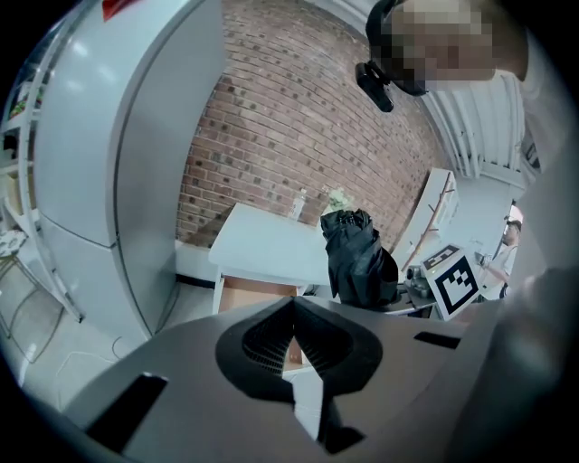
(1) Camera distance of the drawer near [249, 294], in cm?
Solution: 50.5 centimeters
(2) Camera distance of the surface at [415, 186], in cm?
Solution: 121.3 centimeters
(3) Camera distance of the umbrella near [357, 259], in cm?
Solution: 15.7 centimeters
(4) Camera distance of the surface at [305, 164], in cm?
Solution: 83.0 centimeters
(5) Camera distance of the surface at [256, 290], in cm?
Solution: 51.9 centimeters
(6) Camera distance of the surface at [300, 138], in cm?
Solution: 75.2 centimeters
